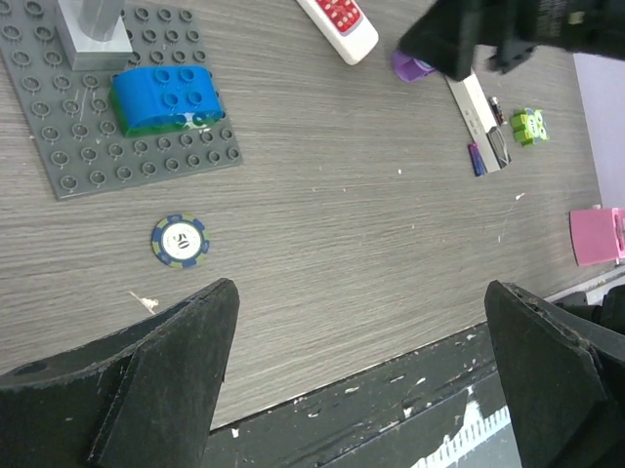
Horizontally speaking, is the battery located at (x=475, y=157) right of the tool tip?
yes
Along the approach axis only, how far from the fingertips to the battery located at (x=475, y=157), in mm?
349 mm
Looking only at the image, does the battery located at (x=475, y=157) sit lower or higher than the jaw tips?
higher
